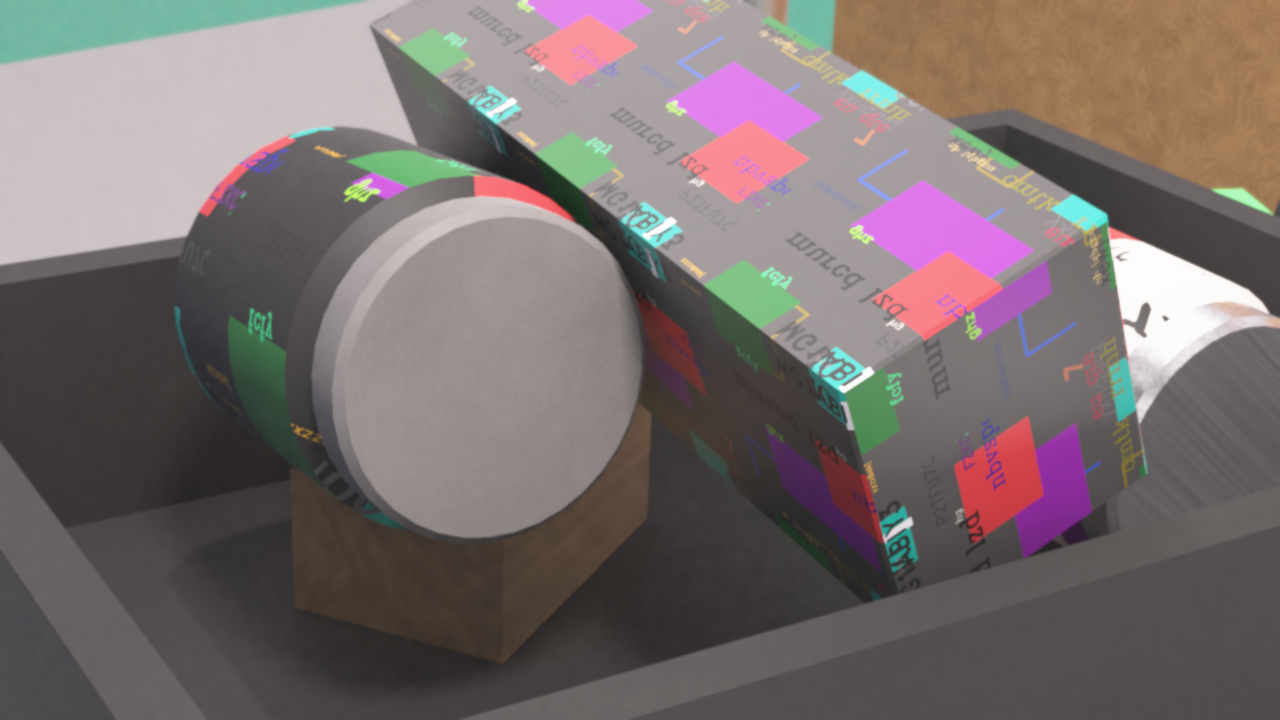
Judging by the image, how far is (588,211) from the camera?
18.77 inches

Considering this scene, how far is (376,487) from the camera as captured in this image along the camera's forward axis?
45.0 centimetres

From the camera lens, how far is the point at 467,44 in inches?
20.94

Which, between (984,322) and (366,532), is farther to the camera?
(366,532)

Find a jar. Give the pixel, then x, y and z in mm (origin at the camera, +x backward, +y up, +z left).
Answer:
[411, 332], at (-446, 6, 47)

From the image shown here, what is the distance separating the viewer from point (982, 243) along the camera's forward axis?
0.42 m

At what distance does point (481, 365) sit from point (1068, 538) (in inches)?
7.25

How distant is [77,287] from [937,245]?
0.24 meters

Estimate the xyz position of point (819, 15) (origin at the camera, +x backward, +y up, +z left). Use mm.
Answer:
(-3743, 592, -308)

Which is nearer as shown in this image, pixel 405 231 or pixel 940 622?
pixel 940 622

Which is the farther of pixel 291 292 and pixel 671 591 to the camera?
pixel 671 591

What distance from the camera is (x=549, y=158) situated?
48.5 cm

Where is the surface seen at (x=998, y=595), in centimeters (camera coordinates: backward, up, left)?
(-41.9, -4.5, -6.9)

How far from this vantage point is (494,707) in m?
0.51

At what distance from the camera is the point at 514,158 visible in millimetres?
504

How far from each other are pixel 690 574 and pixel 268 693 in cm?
11.9

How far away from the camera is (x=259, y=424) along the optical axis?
485 mm

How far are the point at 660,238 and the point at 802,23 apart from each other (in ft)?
10.80
